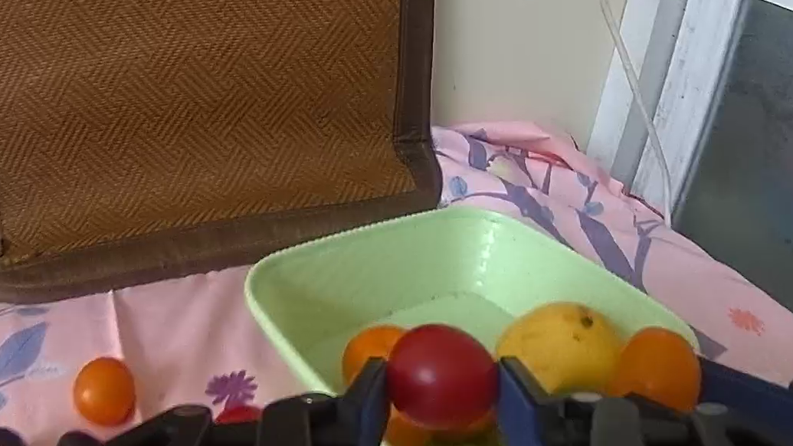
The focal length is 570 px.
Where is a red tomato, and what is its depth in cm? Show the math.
Location: (442, 376)
Edge pixels: (442, 325), (442, 430)
Size in pixels = 430 − 325 = 105 px
True size ≈ 2.7 cm
Depth = focal length × true size / size in pixels = 570 × 2.7 / 105 = 14.7 cm
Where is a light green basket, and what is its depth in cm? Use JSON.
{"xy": [472, 269], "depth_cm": 34.6}
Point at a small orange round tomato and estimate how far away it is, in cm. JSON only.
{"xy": [106, 394], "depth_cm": 20.7}
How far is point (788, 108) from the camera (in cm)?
46.5
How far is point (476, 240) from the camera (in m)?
0.345
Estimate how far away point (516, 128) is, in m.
0.539
